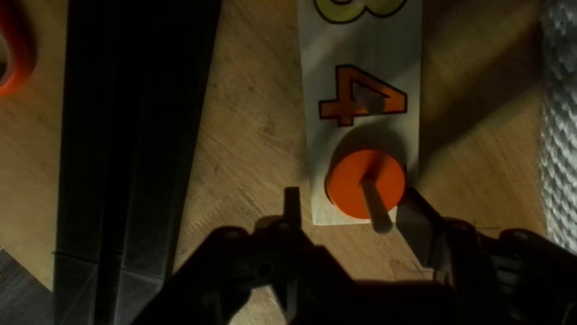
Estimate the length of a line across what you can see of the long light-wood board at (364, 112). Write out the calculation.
Actual size ≈ 5.5 cm
Opposite edges: (305, 112), (419, 112)
Size in pixels = 419 − 305 = 114 px
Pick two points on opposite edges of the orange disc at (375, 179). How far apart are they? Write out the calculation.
Actual size ≈ 3.8 cm
Opposite edges: (329, 197), (403, 169)
Size in pixels = √((403 − 329)² + (197 − 169)²) = 79 px
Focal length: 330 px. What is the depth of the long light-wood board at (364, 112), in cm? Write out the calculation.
Depth = focal length × actual size ÷ size in pixels = 330 × 5.5 ÷ 114 = 15.9 cm
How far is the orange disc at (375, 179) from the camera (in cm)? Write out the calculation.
Depth = focal length × actual size ÷ size in pixels = 330 × 3.8 ÷ 79 = 15.9 cm
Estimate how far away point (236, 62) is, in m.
0.165
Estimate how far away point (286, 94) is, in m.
0.167
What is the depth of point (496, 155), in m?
0.168
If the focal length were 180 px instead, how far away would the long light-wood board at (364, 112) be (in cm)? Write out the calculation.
Depth = focal length × actual size ÷ size in pixels = 180 × 5.5 ÷ 114 = 8.7 cm
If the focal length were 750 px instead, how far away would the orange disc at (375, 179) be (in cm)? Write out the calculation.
Depth = focal length × actual size ÷ size in pixels = 750 × 3.8 ÷ 79 = 36.1 cm
